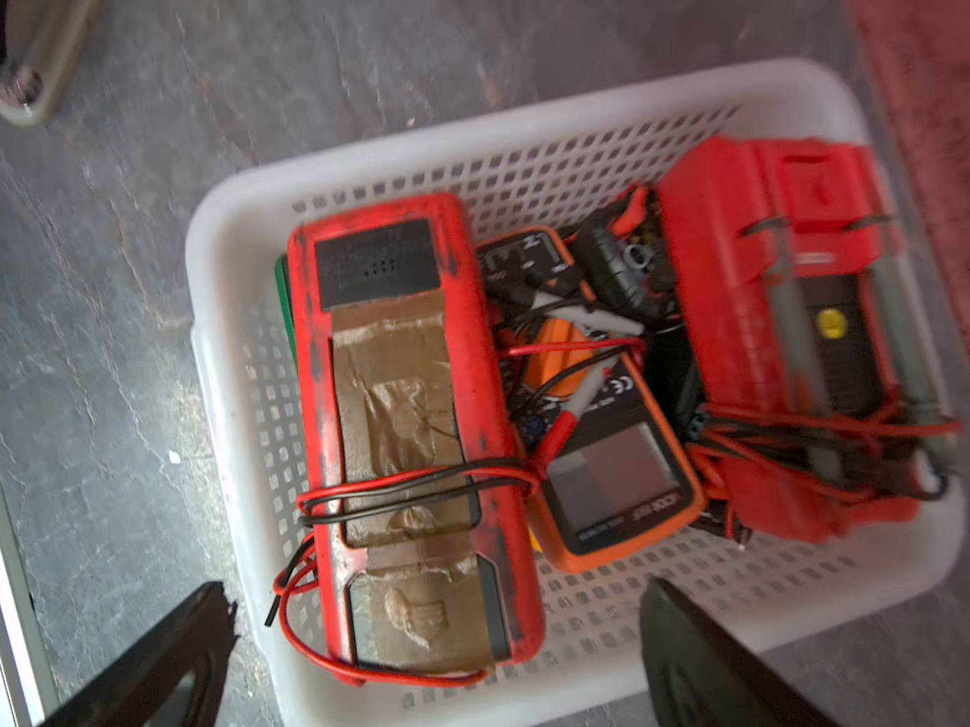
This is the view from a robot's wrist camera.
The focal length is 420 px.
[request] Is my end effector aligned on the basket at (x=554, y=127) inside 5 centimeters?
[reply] no
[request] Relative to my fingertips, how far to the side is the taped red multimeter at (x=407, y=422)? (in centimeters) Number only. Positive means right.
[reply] -1.0
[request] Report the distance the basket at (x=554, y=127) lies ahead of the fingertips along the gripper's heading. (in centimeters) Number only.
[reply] 17.4
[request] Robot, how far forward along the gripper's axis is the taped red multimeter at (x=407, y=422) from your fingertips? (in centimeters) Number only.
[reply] 7.9
